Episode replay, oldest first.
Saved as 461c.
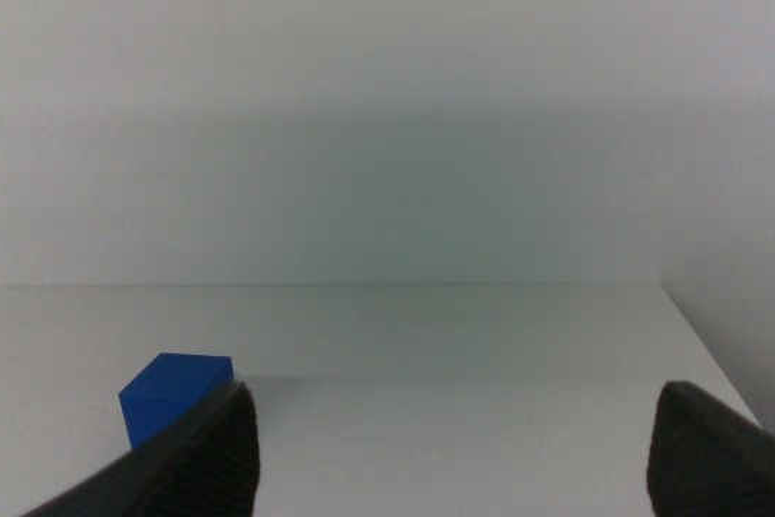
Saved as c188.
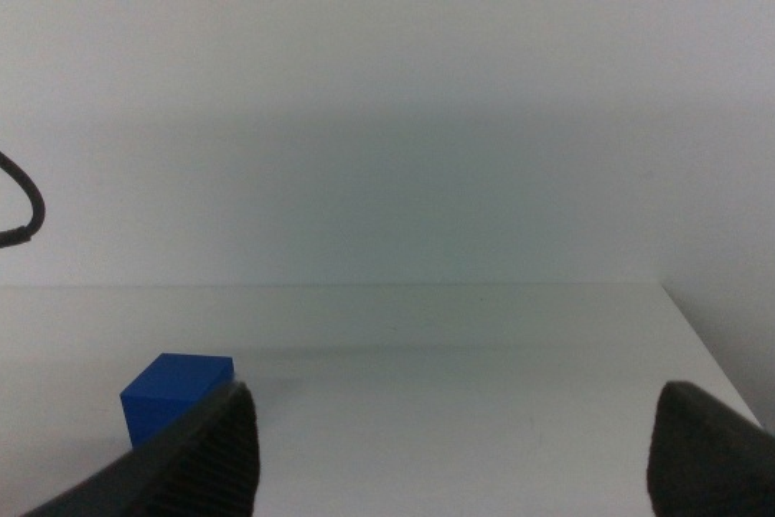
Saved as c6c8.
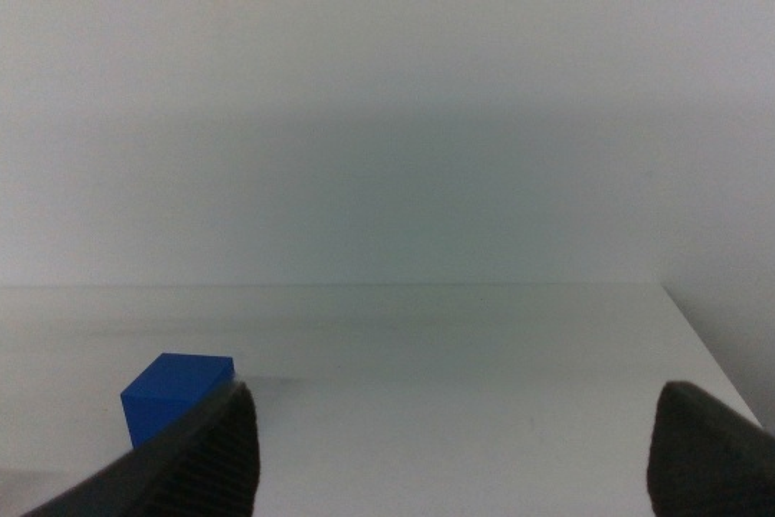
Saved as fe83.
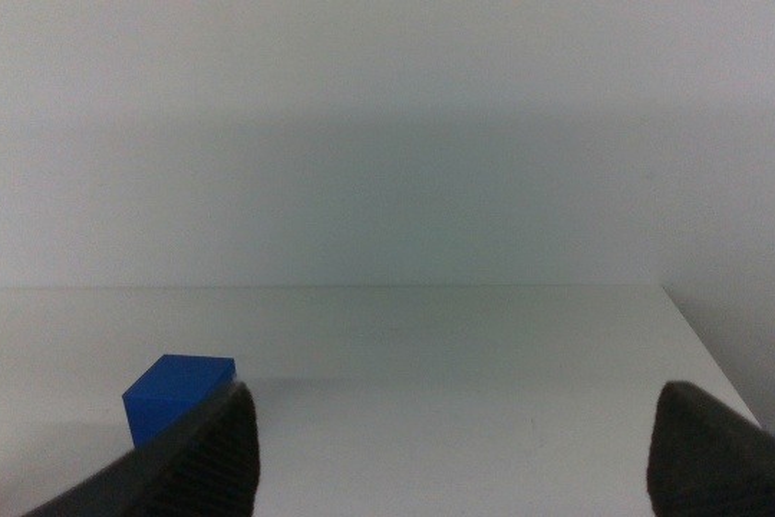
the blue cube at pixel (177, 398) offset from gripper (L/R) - 15.0 cm to the left
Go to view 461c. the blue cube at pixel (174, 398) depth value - 38.8 cm
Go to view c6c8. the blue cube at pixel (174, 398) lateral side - left
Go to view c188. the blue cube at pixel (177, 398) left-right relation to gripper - left
